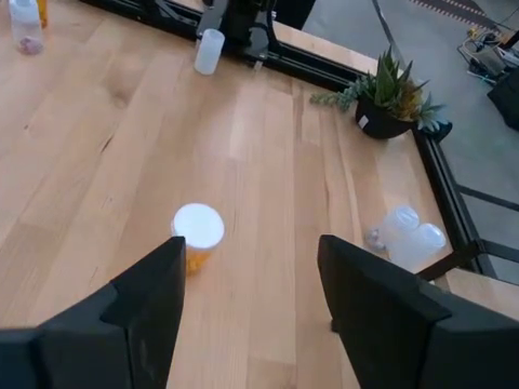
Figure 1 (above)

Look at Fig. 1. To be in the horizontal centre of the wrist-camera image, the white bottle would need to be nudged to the right.
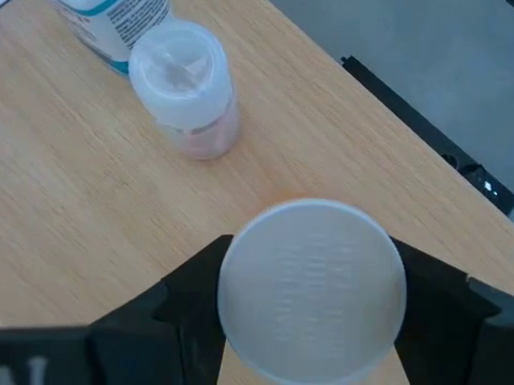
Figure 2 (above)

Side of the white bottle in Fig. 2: left.
